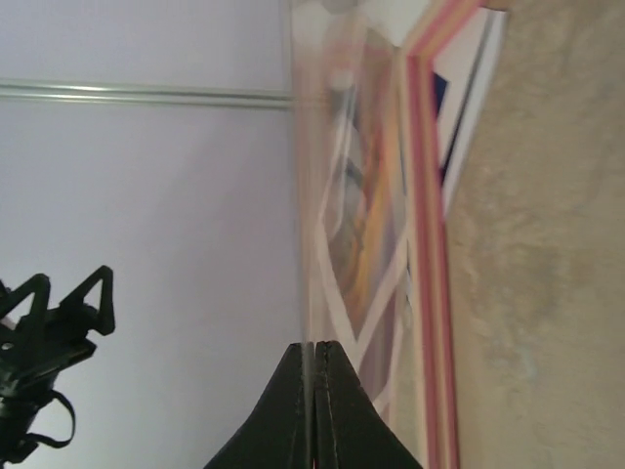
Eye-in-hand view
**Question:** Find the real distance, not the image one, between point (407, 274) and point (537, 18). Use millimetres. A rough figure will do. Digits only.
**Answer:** 214

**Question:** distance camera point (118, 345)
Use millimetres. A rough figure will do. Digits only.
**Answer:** 697

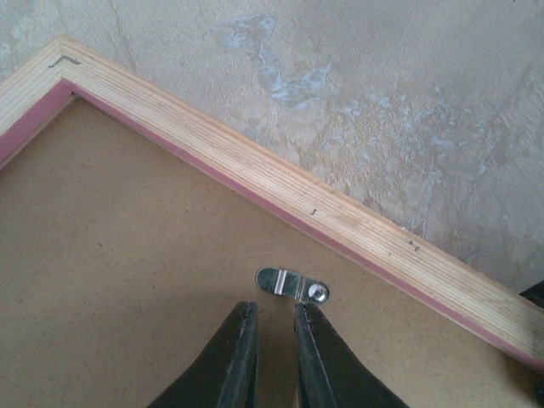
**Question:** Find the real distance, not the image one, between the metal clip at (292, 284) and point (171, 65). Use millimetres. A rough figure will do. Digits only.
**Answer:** 105

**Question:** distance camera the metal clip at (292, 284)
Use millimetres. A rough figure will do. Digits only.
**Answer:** 106

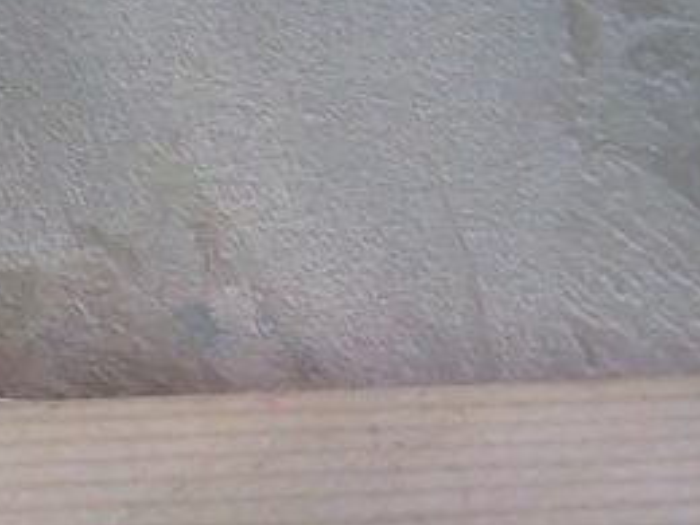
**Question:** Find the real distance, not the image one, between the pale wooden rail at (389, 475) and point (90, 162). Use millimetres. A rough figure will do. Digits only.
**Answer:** 51

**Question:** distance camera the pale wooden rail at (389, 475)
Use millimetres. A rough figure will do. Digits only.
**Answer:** 94

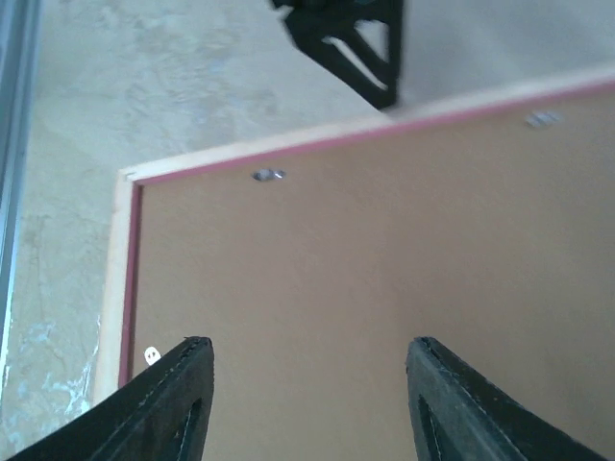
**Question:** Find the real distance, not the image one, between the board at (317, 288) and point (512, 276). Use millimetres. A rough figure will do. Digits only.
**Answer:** 121

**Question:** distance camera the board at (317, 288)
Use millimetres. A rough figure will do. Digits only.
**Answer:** 243

